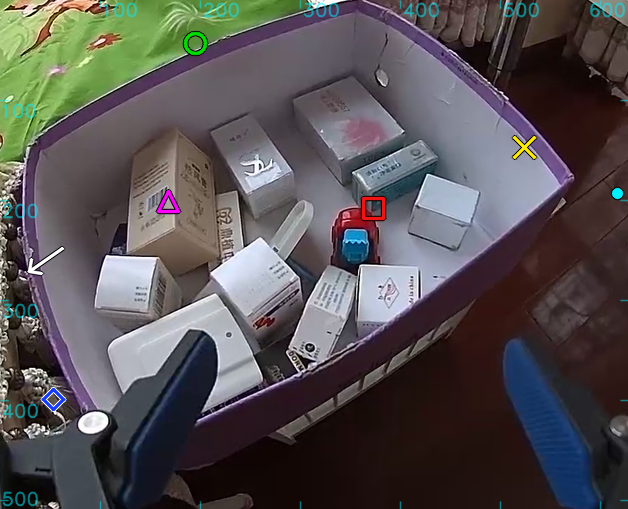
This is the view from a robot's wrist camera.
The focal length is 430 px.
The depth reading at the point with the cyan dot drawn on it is 38.6 inches.
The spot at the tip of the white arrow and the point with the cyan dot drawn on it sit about 50.3 inches from each other.
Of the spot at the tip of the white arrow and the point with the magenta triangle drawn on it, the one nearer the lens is the spot at the tip of the white arrow.
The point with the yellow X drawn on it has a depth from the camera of 10.1 inches.
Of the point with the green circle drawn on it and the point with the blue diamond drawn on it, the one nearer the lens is the point with the blue diamond drawn on it.
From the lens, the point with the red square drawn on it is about 13.7 inches away.
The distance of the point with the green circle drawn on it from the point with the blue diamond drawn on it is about 11.0 inches.
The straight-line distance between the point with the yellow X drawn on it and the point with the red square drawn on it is 5.2 inches.
